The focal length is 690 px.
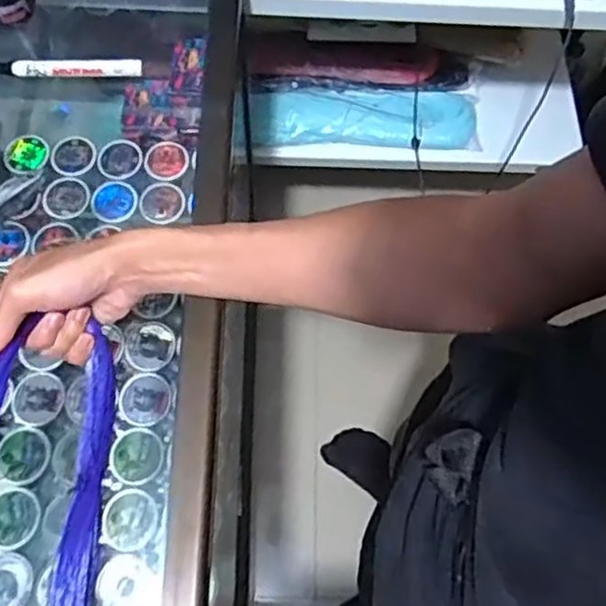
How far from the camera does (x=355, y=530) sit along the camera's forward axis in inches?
54.47

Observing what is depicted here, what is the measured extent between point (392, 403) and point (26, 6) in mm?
1063

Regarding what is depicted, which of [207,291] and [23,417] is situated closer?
[207,291]

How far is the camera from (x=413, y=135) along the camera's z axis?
1141 mm

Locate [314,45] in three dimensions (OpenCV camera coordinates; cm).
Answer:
(2.0, -45.0, 113.3)

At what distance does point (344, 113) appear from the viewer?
1134mm

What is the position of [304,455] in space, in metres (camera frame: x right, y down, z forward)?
(0.006, 0.445, 2.247)

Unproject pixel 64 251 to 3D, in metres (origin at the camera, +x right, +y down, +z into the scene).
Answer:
(-0.163, -0.038, 0.470)

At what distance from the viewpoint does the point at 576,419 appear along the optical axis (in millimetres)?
324

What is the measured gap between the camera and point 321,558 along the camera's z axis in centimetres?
139.3

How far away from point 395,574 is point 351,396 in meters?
0.95

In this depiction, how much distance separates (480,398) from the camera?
0.47 m

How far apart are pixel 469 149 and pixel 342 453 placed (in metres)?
0.65

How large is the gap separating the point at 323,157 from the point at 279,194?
0.52 m

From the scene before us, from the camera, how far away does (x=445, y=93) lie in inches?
45.53

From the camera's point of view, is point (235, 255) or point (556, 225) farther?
point (235, 255)

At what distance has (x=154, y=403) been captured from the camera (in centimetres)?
77.0

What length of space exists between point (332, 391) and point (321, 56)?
68.9cm

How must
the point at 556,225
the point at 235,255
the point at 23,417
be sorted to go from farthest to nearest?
the point at 23,417
the point at 235,255
the point at 556,225

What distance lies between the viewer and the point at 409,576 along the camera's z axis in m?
0.50

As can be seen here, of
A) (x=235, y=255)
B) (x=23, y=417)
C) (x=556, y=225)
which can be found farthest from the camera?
(x=23, y=417)

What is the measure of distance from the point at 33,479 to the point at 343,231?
48.6cm
